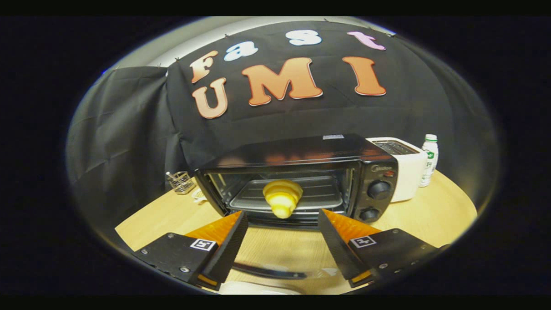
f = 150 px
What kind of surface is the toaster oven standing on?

It is standing on a light wood-coloured tabletop.

I want to know how far the surface at (x=296, y=228) is from the camera.

24.7 cm

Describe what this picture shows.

A fisheye view shows a gripper in front of a dark toaster oven, with a yellow object by the oven's opening and a white appliance and a bottle to the right.

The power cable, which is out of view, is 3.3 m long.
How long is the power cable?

The power cable is 3.3 m long.

Estimate the true distance between the yellow pastry @ (x=282, y=198) and the white toaster @ (x=407, y=169).

25.9 cm

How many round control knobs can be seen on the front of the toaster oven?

Two knobs

